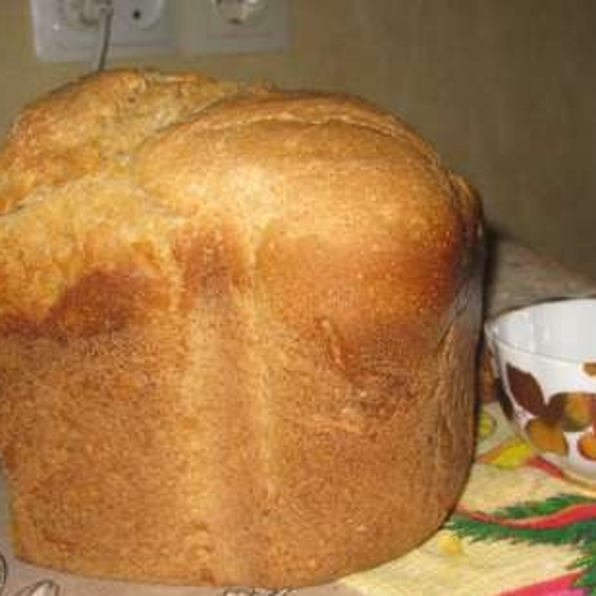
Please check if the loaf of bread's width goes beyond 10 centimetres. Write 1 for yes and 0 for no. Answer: 1
